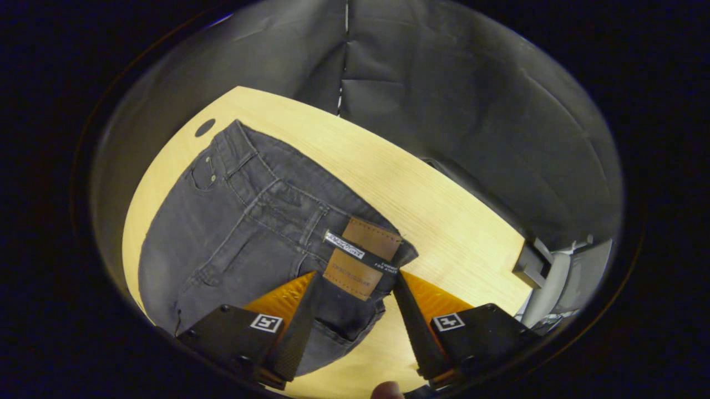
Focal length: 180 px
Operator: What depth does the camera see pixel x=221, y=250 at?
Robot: The depth is 0.133 meters.
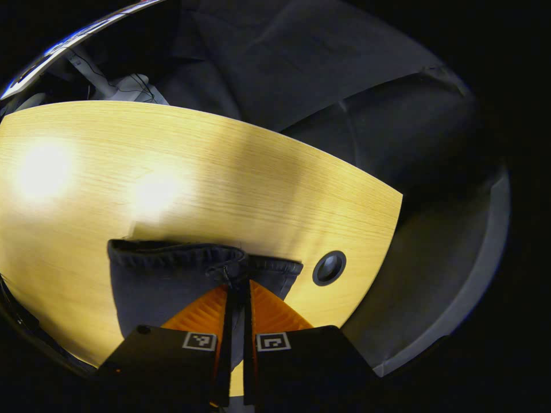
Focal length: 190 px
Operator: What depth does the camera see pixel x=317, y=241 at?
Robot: The depth is 0.195 meters.
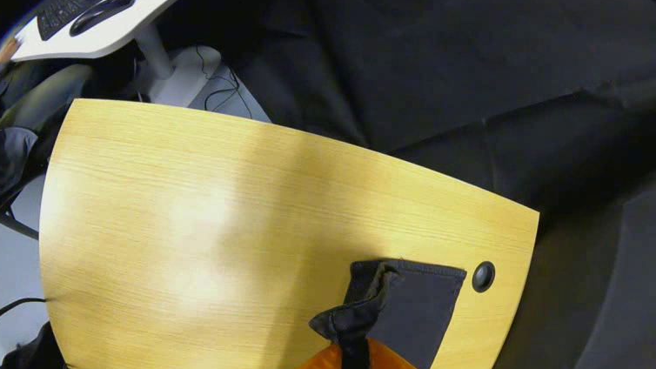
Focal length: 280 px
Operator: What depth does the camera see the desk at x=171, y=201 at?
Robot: The depth is 0.255 meters.
